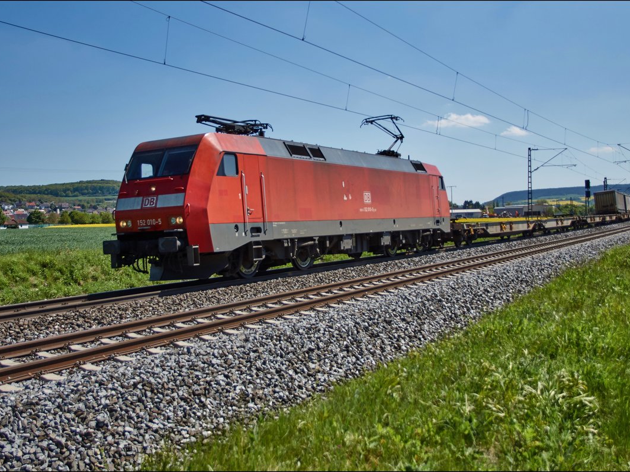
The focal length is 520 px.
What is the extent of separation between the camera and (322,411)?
5148mm

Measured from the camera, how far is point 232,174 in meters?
12.5

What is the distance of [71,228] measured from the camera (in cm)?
4938

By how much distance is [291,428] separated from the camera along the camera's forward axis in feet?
15.7

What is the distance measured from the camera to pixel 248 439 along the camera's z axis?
4.59 metres

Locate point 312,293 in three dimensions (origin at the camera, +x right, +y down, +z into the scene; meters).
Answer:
(-0.04, 1.24, 11.16)

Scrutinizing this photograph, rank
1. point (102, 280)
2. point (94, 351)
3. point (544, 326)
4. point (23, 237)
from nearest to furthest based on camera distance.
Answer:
1. point (94, 351)
2. point (544, 326)
3. point (102, 280)
4. point (23, 237)

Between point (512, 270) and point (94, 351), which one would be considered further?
point (512, 270)

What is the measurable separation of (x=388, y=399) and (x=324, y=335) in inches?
82.2

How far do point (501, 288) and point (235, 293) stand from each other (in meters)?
6.27

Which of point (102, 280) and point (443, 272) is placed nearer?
point (443, 272)

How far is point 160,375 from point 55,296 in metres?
10.8

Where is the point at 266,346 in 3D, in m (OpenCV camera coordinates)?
(-0.62, 1.42, 6.66)

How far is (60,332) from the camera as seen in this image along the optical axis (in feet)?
27.3

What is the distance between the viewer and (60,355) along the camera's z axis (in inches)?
247

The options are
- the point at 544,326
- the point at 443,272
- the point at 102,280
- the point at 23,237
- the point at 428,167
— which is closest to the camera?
the point at 544,326

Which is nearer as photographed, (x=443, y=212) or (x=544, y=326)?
(x=544, y=326)

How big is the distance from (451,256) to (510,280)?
19.8ft

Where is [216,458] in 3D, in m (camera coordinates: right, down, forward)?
(-0.80, 1.81, 4.23)

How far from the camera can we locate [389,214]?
62.7ft

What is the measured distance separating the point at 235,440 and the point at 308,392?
151cm

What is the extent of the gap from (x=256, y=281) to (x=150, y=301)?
3.21 m

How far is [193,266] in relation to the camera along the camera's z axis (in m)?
12.3
